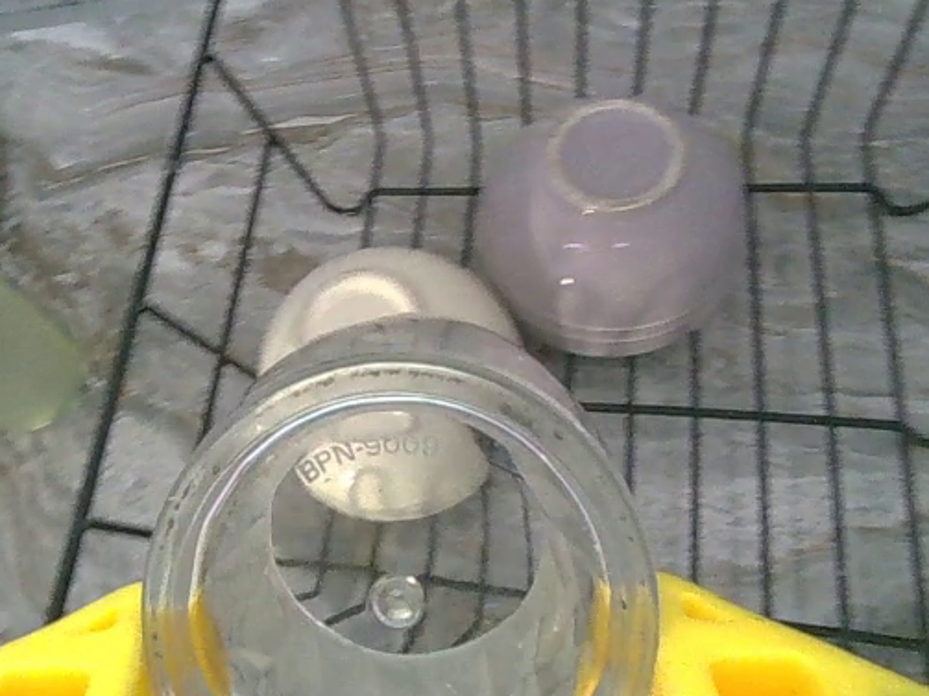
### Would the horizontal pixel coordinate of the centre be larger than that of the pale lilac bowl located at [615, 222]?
No.

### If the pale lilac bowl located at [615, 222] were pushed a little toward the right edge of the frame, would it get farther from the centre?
Yes.

